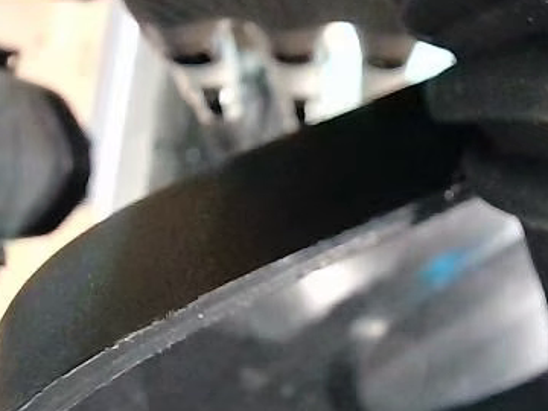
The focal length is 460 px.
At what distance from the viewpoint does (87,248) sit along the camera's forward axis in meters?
0.09

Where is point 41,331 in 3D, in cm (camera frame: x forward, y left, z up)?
(8.3, 4.0, -2.2)

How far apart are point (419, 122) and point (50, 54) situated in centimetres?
46.6

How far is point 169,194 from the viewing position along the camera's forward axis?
0.280 feet

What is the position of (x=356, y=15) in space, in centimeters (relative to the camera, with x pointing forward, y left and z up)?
(9.4, -1.7, 3.7)

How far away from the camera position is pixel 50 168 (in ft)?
1.45

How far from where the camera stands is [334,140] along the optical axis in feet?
0.26

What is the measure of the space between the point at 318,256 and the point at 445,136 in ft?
0.09

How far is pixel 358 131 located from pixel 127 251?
0.04m

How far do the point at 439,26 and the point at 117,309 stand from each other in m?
0.06

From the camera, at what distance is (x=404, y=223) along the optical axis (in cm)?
6.9

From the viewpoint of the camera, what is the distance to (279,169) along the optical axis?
78 millimetres

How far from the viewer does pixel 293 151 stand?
8.0 centimetres

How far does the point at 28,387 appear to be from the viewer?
0.251 ft

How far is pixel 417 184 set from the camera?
7.0 centimetres

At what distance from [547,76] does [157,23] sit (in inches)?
3.19

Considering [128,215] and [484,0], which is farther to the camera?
[128,215]

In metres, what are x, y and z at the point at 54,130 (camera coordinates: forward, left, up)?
(0.448, 0.194, 0.065)
